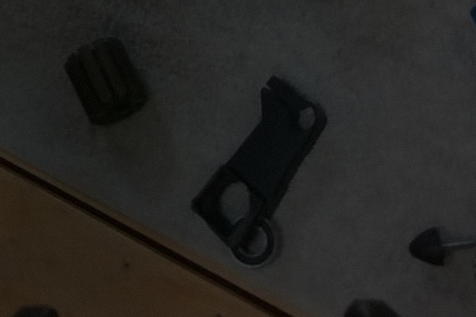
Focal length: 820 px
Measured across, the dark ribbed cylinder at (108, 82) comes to 39 mm.
